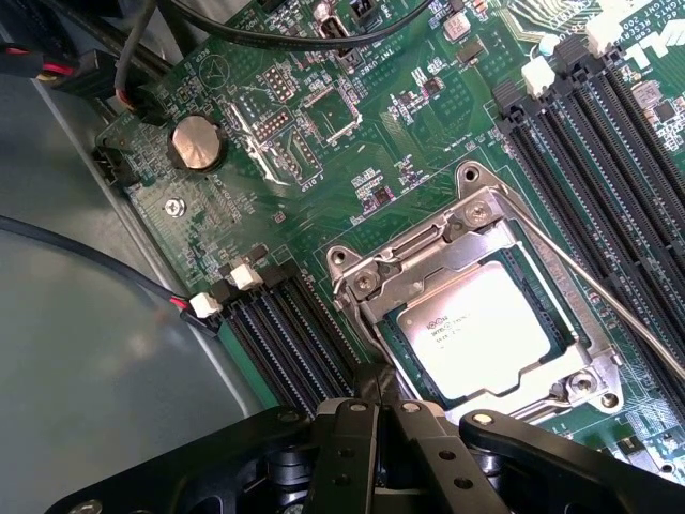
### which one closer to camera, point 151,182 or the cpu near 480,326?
cpu near 480,326

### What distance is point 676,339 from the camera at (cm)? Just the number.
13.9

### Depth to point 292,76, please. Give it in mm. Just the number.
153

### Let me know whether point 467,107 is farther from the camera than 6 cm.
yes

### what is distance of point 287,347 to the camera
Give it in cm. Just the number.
16.8

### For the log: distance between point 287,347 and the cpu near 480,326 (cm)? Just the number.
7.4

